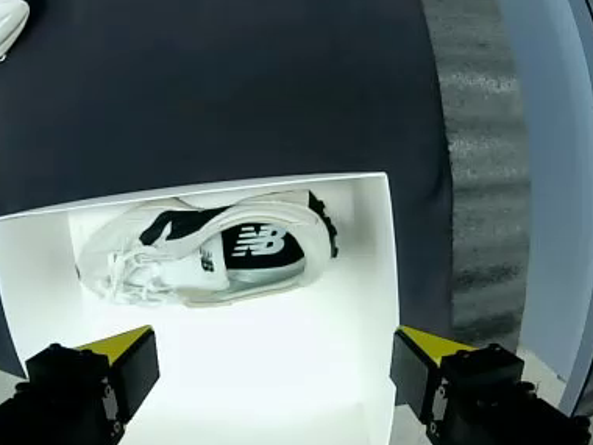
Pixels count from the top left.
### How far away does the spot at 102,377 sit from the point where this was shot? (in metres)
About 0.063 metres

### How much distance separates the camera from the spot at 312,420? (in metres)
About 0.370 metres

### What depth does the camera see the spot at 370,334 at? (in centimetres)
About 31.9 centimetres

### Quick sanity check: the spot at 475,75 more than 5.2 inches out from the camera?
Yes

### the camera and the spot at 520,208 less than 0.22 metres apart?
No

